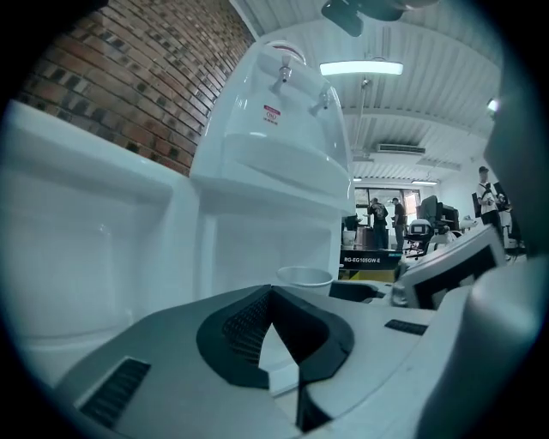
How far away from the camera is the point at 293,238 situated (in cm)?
21.3

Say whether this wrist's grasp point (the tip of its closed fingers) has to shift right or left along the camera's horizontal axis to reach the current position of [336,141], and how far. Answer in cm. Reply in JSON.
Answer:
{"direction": "right", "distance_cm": 13.3}

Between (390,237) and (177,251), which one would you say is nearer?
(177,251)

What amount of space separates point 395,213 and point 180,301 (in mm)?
4483

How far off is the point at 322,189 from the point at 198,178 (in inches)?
6.23

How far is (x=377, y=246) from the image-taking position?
3099 mm

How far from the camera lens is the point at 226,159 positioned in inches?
4.86

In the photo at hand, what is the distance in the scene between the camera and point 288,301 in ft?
0.25

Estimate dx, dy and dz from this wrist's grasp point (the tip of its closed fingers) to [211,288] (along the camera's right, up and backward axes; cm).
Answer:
(-8.7, -3.7, -3.0)

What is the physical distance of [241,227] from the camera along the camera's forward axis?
0.17 meters

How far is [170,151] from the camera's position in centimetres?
37.8

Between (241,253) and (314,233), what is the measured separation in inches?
5.35

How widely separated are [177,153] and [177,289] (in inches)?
20.80

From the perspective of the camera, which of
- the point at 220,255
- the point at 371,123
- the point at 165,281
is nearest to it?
the point at 165,281

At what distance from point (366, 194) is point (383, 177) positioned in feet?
3.05

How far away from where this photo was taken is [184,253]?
113 mm

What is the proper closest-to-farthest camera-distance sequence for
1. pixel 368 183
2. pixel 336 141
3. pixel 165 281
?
1. pixel 165 281
2. pixel 336 141
3. pixel 368 183

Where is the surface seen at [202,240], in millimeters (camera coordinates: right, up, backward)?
(-83, -27, -135)

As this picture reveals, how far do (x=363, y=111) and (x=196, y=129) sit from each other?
291.1cm

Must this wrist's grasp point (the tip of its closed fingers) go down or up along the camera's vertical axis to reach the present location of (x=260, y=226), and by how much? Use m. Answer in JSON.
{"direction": "up", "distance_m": 0.039}

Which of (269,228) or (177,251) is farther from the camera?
(269,228)

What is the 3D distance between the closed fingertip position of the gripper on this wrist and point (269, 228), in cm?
8.8

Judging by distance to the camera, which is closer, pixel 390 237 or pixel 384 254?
pixel 384 254

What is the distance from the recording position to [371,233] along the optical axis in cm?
338.9

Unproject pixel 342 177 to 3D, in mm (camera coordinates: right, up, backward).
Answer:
(105, 62, -184)

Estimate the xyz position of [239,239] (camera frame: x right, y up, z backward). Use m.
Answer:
(-0.047, -0.031, -0.166)

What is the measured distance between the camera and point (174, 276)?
0.10 m
